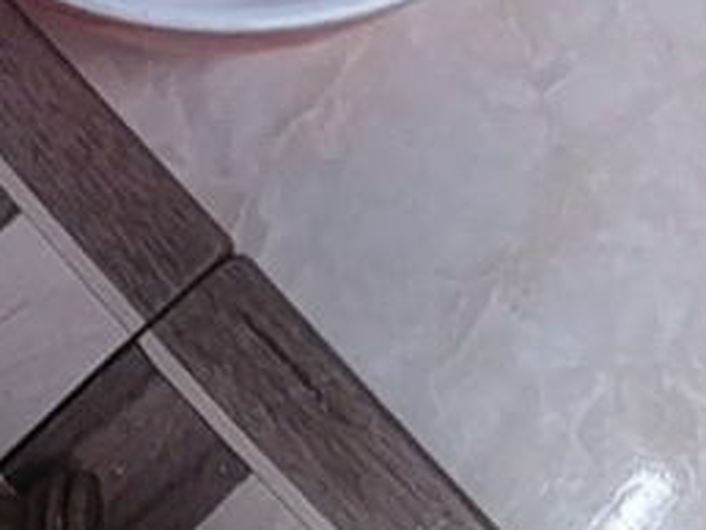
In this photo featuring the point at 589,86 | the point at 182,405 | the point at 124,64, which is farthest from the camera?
the point at 589,86

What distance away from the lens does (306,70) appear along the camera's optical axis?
0.203 meters

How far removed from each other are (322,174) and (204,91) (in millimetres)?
30

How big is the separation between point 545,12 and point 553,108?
0.025 m

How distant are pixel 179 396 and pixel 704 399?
0.118 metres

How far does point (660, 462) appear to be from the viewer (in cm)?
20.0

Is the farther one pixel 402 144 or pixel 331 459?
pixel 402 144

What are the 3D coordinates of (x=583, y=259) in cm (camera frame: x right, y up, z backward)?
(5.0, 0.2, -20.7)

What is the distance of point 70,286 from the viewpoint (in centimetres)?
15.8

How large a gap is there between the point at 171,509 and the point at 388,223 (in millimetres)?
76

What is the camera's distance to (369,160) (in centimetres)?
20.2

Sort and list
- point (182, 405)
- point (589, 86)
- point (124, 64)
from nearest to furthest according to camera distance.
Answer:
point (182, 405) < point (124, 64) < point (589, 86)

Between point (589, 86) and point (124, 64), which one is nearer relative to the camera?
point (124, 64)

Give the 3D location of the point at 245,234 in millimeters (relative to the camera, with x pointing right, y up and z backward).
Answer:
(-21, 6, -193)

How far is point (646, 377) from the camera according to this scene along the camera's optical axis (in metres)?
0.204

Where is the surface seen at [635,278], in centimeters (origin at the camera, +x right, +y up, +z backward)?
(6.2, -0.2, -20.9)

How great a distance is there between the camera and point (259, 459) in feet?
0.518

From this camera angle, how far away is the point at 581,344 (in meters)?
0.202

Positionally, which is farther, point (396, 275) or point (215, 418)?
point (396, 275)

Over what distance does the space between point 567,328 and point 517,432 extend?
25 millimetres

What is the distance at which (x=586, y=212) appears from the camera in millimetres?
210

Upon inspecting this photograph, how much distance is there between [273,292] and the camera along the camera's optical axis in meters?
0.165

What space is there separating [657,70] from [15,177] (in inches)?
5.81
